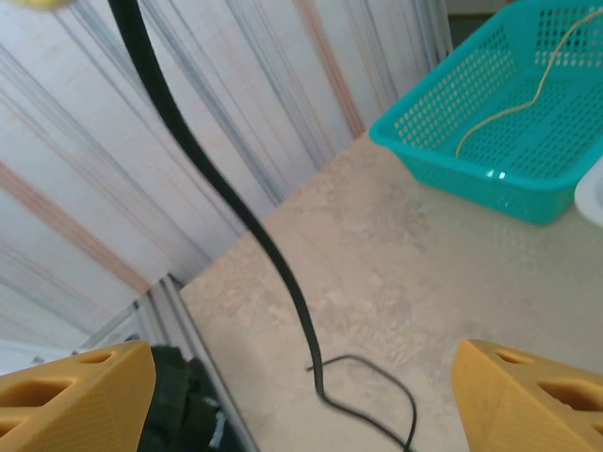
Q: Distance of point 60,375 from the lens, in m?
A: About 0.074 m.
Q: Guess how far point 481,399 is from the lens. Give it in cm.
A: About 8.1 cm.
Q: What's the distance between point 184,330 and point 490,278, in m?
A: About 0.432 m.
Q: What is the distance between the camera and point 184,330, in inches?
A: About 22.3 in.
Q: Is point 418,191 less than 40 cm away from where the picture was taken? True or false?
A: False.
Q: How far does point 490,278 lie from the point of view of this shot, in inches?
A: About 16.0 in.
